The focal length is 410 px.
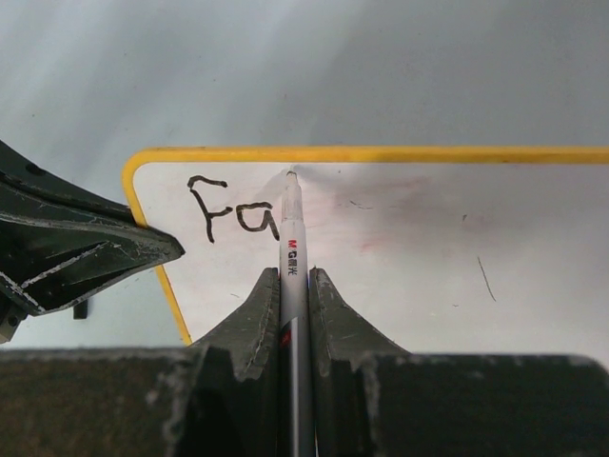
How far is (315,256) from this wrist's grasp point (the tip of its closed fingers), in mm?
70

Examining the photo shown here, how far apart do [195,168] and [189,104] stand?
0.24 meters

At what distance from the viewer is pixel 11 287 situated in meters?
0.20

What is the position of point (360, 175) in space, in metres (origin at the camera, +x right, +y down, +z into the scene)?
(0.025, -0.024, 0.187)

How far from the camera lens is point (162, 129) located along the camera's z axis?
403mm

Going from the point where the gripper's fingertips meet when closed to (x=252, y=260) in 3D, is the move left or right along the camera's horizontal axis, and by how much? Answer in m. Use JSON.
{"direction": "left", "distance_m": 0.025}

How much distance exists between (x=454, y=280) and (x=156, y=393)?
0.21m

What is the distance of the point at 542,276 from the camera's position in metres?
0.21

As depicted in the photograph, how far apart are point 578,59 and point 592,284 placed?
0.810ft

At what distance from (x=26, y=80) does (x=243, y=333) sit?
49.7 centimetres

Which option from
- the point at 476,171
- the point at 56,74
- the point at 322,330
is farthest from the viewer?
the point at 56,74

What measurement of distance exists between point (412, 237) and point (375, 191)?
34 mm

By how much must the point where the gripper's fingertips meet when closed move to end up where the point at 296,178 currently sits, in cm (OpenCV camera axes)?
(-0.1, -4.0, 3.2)

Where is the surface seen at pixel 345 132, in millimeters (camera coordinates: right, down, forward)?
(37, -87, 374)

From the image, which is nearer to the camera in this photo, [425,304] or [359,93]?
[425,304]

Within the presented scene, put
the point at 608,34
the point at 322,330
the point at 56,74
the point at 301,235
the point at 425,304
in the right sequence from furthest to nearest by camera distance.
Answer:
the point at 56,74 → the point at 608,34 → the point at 425,304 → the point at 301,235 → the point at 322,330

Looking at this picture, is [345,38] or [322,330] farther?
[345,38]

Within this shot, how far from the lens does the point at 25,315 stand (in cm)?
21.5

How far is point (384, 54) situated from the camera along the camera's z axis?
387mm

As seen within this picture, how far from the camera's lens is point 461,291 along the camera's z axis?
0.23 meters

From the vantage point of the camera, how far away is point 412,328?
249mm

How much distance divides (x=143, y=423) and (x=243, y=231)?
0.18 meters

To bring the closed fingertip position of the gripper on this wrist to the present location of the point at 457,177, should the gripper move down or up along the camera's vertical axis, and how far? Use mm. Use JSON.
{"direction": "up", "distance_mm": 40}

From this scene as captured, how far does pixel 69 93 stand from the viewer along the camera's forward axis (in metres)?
0.43

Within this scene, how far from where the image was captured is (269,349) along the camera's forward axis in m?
0.08

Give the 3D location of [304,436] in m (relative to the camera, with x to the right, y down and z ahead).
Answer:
(0.000, 0.043, 0.085)

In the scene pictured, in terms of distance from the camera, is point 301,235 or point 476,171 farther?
point 476,171
